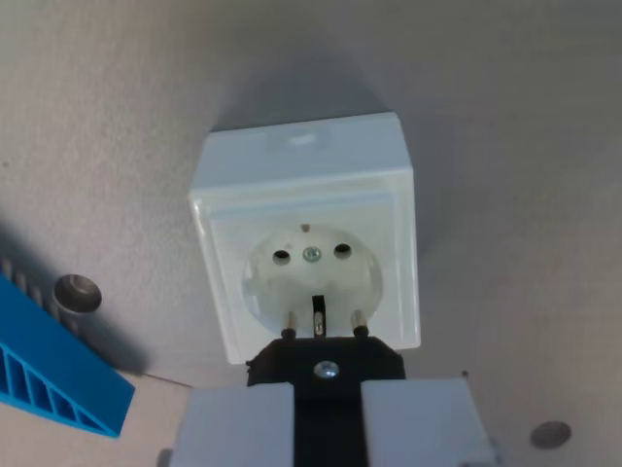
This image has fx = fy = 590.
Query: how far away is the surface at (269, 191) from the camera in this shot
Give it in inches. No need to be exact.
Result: approx. 6 inches
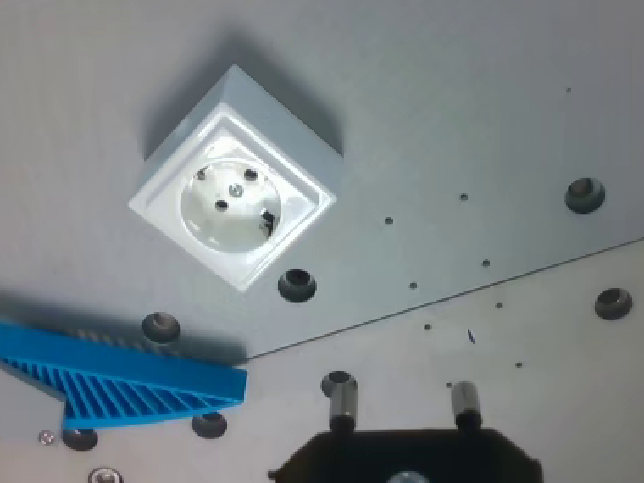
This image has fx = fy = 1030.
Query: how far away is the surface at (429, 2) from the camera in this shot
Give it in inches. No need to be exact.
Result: approx. 17 inches
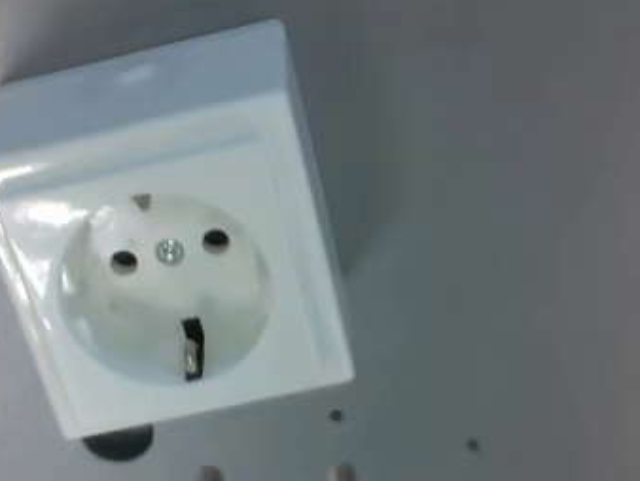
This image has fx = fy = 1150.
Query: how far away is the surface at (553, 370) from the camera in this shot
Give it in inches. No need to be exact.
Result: approx. 11 inches
